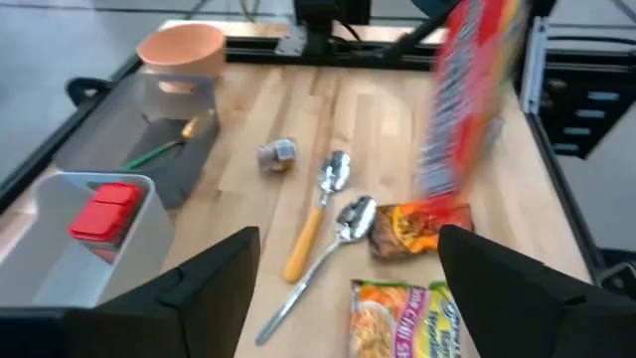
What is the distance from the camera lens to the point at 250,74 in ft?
2.060

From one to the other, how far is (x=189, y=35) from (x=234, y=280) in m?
0.659

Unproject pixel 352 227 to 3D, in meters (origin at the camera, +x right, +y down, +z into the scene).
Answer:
(0.037, 0.053, 0.377)

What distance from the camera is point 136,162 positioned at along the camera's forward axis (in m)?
0.452

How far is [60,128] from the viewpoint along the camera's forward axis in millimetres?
513

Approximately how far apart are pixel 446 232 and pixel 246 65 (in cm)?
63.3

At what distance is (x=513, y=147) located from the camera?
0.478m

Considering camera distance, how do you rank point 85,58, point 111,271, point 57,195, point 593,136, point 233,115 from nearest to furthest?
point 111,271, point 57,195, point 233,115, point 593,136, point 85,58

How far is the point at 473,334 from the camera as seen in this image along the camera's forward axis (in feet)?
0.286

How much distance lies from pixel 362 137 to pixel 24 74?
3064 mm

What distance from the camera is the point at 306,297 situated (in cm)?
34.2

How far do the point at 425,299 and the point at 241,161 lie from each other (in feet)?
1.021

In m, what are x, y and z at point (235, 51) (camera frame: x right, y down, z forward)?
(-0.175, -0.267, 0.653)

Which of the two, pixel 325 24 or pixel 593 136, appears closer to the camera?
pixel 325 24

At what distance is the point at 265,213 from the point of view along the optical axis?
415mm

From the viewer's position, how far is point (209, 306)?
0.070 meters

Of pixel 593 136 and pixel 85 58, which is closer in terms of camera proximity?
pixel 593 136

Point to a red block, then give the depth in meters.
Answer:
(104, 211), 0.317 meters

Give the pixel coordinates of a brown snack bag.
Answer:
(407,228)
